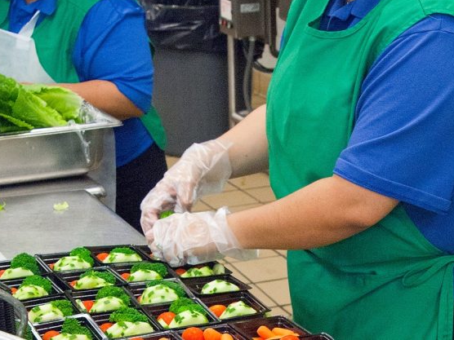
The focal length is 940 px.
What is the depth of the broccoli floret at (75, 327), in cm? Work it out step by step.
Endpoints: (60, 329), (90, 329)
Actual size ≈ 4.4 cm
Size in pixels = 90 − 60 = 30 px
Distance = focal length × actual size ÷ size in pixels = 940 × 4.4 ÷ 30 = 137.9 cm
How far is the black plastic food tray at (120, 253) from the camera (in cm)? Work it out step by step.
Endpoints: (92, 256), (146, 253)
Actual size ≈ 10.3 cm
Size in pixels = √((146 − 92)² + (256 − 253)²) = 54 px
Distance = focal length × actual size ÷ size in pixels = 940 × 10.3 ÷ 54 = 179.3 cm
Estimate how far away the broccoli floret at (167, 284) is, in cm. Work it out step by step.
Endpoints: (147, 284), (186, 294)
Actual size ≈ 6.9 cm
Size in pixels = √((186 − 147)² + (294 − 284)²) = 40 px
Distance = focal length × actual size ÷ size in pixels = 940 × 6.9 ÷ 40 = 162.2 cm
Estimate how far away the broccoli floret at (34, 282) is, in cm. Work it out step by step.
Endpoints: (21, 282), (53, 290)
Actual size ≈ 5.5 cm
Size in pixels = √((53 − 21)² + (290 − 282)²) = 33 px
Distance = focal length × actual size ÷ size in pixels = 940 × 5.5 ÷ 33 = 156.7 cm
